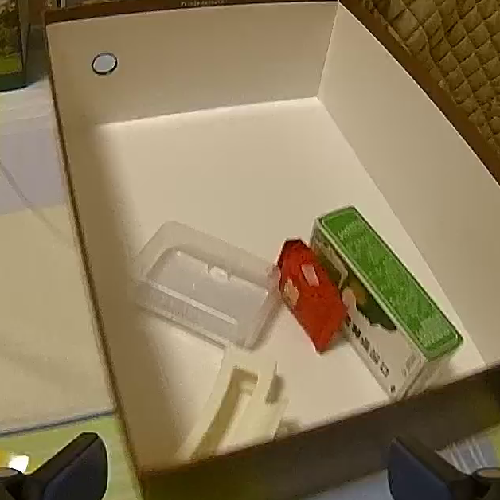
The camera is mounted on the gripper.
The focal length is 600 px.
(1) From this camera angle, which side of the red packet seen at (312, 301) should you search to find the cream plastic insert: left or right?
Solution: left
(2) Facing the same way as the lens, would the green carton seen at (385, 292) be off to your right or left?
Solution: right
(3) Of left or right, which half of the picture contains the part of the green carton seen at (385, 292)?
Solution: right
